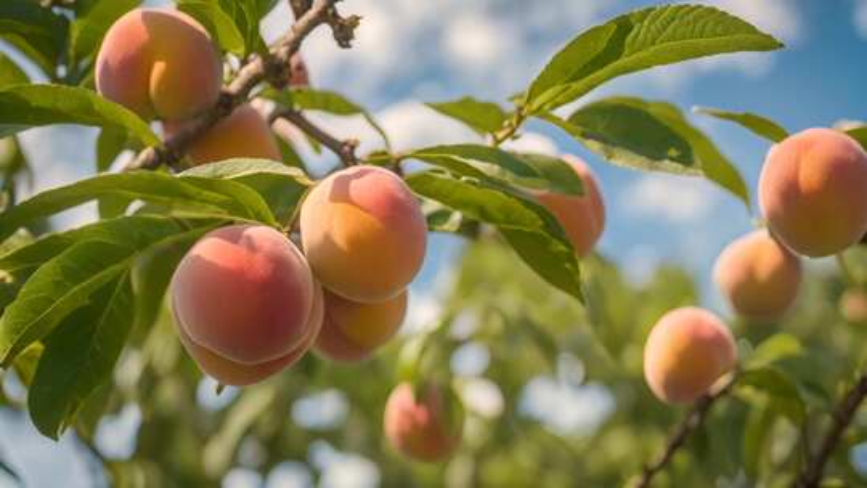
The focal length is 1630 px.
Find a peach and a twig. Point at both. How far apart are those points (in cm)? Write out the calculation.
Peach: at (259, 370), depth ≈ 77.4 cm
Twig: at (320, 135), depth ≈ 84.8 cm
Difference across the image ≈ 11.9 cm
Depth difference = 84.8 - 77.4 = 7.4 cm
Total distance = √(difference across the image² + depth difference²) = √(11.9² + 7.4²) = 14.0 cm
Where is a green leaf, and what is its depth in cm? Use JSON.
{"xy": [651, 140], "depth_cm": 84.1}
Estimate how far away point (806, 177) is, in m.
0.838
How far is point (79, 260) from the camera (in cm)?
73.6
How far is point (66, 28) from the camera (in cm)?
89.3
